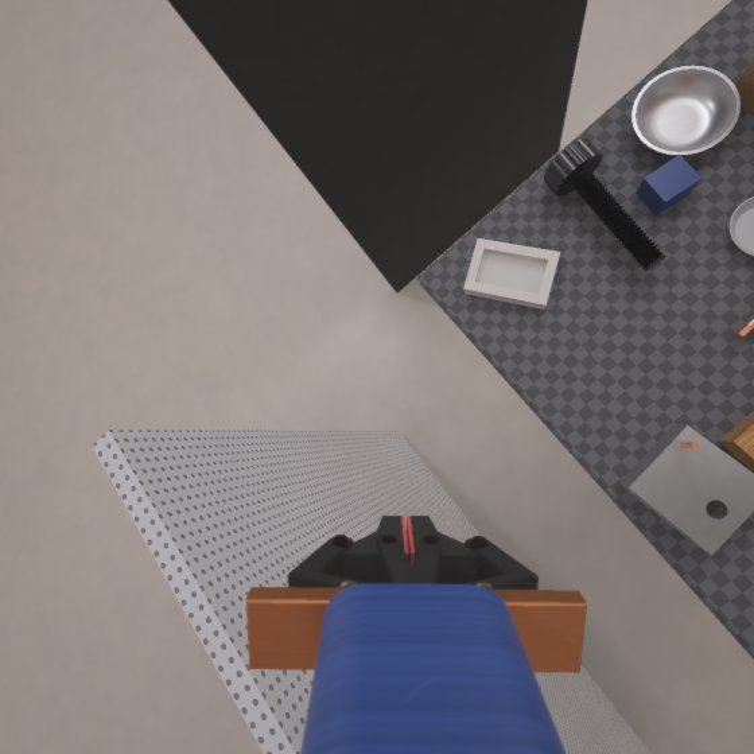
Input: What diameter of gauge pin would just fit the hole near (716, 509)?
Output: 0.6 inches.
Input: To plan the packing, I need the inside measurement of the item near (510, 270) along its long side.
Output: 2.4 inches.
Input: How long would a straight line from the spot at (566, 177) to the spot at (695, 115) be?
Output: 5.4 inches.
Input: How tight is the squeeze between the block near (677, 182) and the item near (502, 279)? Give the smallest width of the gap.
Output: 3.5 inches.
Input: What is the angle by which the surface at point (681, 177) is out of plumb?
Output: 90°.
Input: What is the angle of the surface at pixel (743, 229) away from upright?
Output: 90°.
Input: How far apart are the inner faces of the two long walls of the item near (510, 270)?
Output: 1.3 inches.
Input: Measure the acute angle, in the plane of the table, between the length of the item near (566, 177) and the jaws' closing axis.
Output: 57°.
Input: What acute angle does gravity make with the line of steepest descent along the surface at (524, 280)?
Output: 90°.
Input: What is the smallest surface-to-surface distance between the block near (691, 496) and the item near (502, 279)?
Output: 5.9 inches.
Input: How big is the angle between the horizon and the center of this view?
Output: 73°.
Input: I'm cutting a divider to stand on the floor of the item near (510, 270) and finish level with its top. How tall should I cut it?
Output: 0.3 inches.
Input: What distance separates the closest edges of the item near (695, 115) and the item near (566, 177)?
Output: 1.4 inches.
